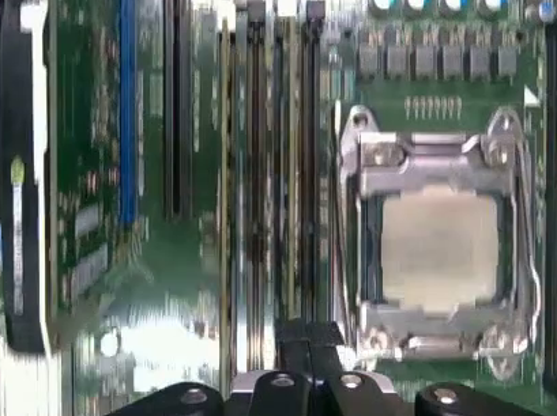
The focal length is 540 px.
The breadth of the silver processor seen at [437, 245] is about 4.3 cm.
